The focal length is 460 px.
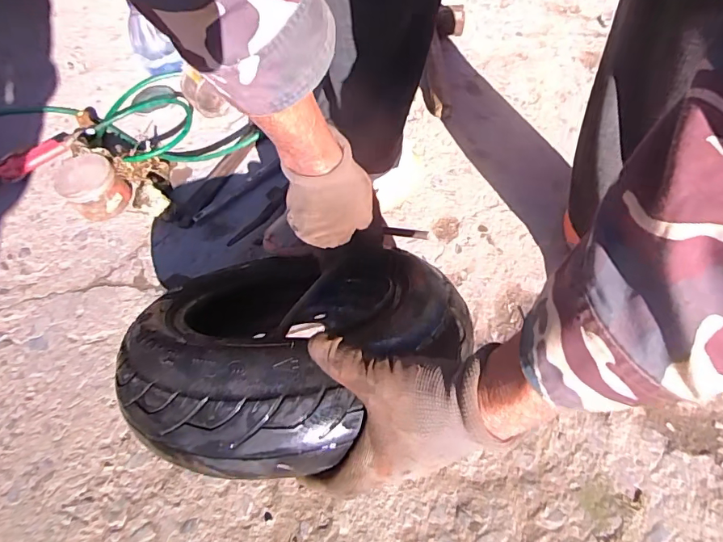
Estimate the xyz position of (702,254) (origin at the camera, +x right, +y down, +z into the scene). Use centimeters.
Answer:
(12.5, -0.6, 16.8)

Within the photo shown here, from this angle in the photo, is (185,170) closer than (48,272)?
No

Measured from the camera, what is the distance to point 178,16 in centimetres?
27.2

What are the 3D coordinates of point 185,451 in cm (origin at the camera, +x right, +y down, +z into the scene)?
(-12.4, 12.8, 32.6)

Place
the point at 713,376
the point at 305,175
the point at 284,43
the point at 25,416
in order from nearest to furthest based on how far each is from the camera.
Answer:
the point at 713,376
the point at 284,43
the point at 305,175
the point at 25,416

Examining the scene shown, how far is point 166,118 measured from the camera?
856 mm

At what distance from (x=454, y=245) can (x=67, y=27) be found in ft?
3.34

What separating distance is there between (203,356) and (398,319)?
0.17 m

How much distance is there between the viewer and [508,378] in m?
0.26

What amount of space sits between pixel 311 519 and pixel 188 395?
0.24 meters

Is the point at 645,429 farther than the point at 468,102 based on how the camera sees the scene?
No

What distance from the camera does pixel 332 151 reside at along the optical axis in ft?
1.36

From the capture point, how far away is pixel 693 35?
34.7cm

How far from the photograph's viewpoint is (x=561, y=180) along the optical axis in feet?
2.28

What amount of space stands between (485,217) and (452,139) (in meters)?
0.17

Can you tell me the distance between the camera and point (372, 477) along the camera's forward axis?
12.16 inches

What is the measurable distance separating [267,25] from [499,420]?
280mm

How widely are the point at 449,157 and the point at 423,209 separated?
0.390ft

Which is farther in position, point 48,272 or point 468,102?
point 468,102

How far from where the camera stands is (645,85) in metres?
0.41

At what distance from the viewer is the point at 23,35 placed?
1.11 m

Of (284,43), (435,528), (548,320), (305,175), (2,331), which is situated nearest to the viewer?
(548,320)

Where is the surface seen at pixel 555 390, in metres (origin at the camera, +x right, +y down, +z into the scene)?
(0.097, 0.060, 0.231)
